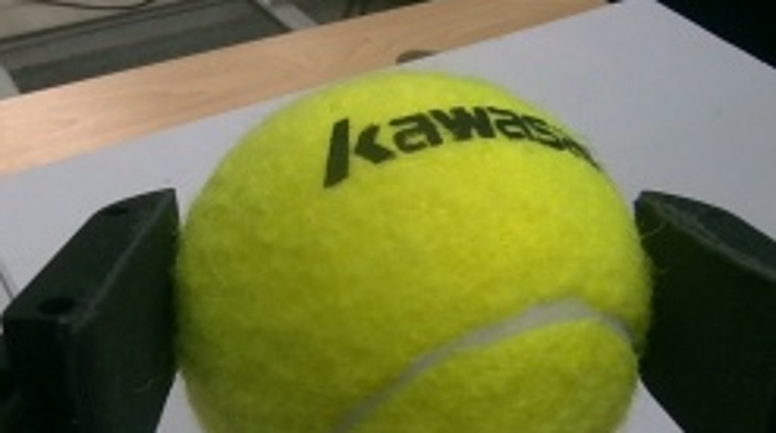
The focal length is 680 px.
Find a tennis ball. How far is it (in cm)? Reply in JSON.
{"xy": [409, 305], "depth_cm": 6.6}
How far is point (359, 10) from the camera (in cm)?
196.2
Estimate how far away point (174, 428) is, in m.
0.26
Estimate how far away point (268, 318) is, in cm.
7.0
